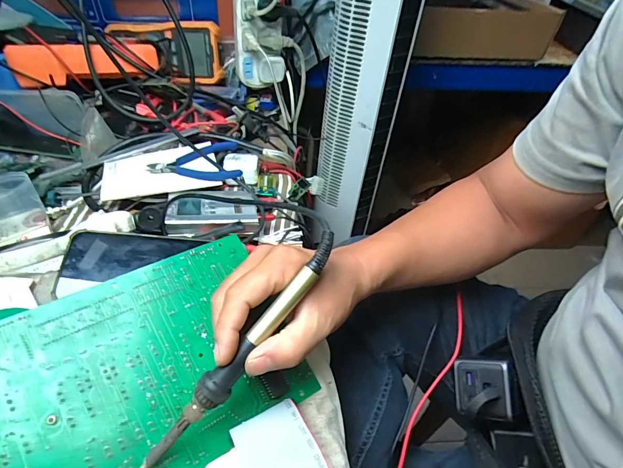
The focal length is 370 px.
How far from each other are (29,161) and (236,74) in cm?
35.5

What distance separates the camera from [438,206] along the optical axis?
0.378 m

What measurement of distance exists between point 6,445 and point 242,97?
0.560 metres

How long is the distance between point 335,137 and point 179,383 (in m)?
0.630

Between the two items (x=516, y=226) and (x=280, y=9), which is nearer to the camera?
(x=516, y=226)

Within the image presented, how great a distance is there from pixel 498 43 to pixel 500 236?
580mm

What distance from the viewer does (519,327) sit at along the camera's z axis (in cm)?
36.8

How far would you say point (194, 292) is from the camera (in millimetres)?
305

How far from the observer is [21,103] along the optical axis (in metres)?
0.455

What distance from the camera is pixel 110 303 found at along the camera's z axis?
27.6 centimetres

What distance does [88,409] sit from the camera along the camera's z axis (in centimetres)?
23.8

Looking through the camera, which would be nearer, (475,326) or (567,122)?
(567,122)

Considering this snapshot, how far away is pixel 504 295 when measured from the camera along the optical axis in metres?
0.480

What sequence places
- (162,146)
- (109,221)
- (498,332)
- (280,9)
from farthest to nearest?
(280,9) > (162,146) > (498,332) > (109,221)

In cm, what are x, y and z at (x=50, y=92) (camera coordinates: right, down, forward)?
(-31.7, -16.9, 44.5)

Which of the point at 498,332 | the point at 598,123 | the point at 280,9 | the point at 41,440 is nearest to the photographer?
the point at 41,440

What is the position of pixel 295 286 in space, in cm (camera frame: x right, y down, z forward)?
(-1.2, 3.7, 25.0)

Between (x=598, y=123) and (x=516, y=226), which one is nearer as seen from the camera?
(x=598, y=123)

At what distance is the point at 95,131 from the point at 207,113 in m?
0.160

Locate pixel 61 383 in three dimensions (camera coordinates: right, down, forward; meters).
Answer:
(-0.175, 0.104, 0.239)

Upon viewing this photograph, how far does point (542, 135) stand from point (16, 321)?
1.415 feet

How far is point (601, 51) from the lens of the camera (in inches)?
10.68

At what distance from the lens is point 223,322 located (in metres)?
0.233
